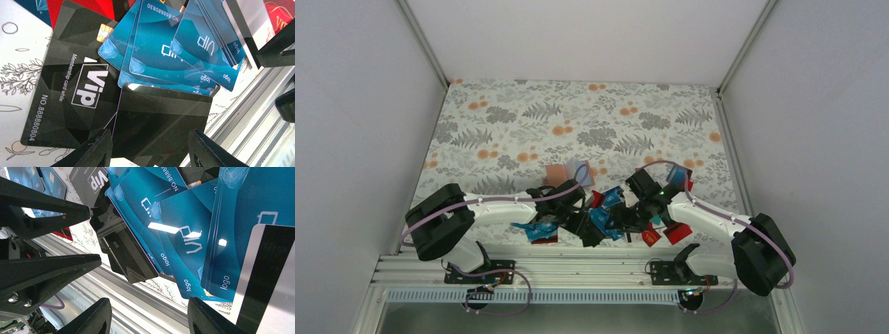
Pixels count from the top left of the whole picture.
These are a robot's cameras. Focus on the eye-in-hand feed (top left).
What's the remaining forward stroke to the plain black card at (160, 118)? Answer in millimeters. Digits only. 22
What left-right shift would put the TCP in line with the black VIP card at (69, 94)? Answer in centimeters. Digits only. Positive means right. -4.9
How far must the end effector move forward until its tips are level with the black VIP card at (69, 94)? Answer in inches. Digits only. 0.3
